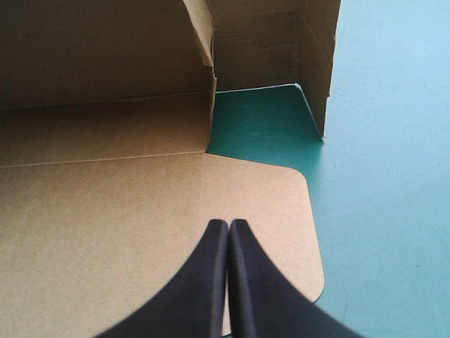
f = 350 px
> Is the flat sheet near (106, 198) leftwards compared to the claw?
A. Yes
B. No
A
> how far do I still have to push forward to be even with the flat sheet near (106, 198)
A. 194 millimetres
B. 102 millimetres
A
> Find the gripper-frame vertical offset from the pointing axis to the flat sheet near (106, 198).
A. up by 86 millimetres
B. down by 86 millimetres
B
